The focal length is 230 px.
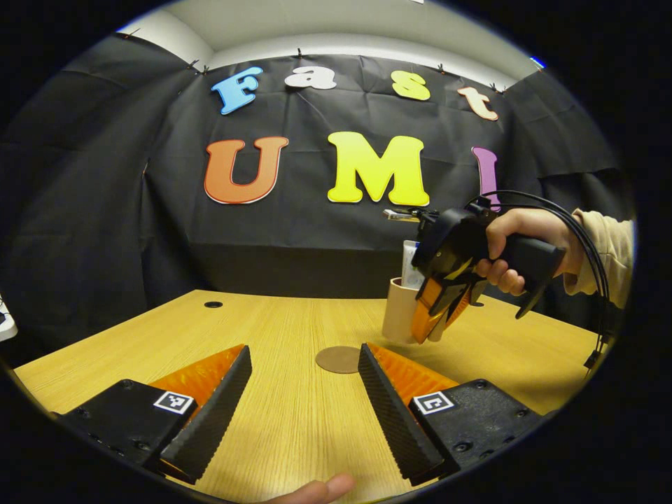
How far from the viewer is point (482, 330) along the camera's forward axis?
1.402ft

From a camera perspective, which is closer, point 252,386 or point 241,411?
point 241,411

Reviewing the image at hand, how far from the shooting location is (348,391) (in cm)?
24.3

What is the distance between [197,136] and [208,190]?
280 mm

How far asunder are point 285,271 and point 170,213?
0.46 meters

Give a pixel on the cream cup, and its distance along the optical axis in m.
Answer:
(397,318), 0.304 m

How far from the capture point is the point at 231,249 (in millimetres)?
645

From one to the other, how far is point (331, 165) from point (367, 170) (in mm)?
119

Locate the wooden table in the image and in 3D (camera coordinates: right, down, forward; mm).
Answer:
[277, 336], at (-111, 189, 400)

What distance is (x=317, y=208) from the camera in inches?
27.00

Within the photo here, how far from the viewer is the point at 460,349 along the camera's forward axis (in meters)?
0.35

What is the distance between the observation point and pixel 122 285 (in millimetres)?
459

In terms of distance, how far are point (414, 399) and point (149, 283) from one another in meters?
0.83

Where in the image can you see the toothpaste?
(409,260)

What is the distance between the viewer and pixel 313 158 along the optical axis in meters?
0.69

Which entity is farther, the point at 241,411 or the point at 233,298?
the point at 233,298

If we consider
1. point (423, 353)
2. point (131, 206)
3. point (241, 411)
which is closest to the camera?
point (241, 411)

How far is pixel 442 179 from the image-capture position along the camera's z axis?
708 mm

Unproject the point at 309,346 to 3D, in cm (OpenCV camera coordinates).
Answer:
(-4.4, 19.6, 37.2)

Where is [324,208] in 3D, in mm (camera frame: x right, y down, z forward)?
(-34, -156, 689)

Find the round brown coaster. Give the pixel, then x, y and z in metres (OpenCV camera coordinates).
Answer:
[338,359], at (0.009, 0.199, 0.328)
